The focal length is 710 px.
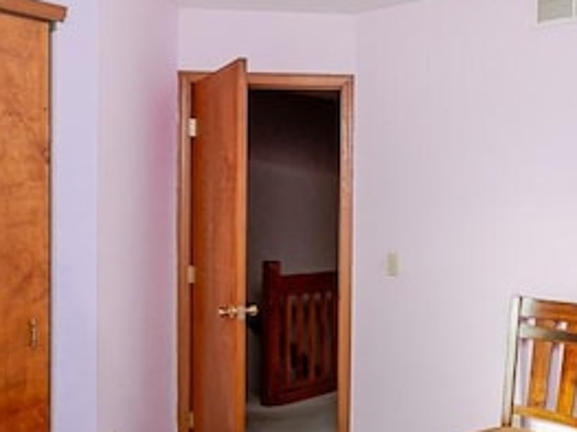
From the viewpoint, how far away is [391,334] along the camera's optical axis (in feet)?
11.5

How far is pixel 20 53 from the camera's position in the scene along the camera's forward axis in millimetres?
2652

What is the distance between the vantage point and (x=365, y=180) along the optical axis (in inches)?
143

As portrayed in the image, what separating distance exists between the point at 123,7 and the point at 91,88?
0.44m

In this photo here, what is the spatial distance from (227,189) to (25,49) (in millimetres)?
933

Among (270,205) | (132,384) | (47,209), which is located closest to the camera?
(47,209)

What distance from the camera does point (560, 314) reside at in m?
2.66

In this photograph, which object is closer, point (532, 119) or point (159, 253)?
point (532, 119)

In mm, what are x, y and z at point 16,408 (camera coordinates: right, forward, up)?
(-889, 2655, -661)

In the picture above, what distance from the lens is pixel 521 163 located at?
9.67 feet

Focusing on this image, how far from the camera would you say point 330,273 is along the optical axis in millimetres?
5362

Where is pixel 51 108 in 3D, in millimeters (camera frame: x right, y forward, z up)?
(-787, 2730, 368)

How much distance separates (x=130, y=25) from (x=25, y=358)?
4.51 feet

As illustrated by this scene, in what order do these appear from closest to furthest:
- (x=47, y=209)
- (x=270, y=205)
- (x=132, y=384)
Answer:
(x=47, y=209)
(x=132, y=384)
(x=270, y=205)

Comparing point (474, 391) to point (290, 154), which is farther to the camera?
point (290, 154)

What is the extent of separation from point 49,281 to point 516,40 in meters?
2.06

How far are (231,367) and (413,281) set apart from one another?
93cm

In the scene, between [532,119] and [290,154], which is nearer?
[532,119]

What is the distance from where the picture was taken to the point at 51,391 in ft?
9.02

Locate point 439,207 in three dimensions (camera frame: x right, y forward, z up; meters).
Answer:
(0.72, 3.29, 0.04)

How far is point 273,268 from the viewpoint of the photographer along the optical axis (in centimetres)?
503

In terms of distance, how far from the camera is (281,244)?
545 centimetres

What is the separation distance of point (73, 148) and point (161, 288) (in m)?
1.01
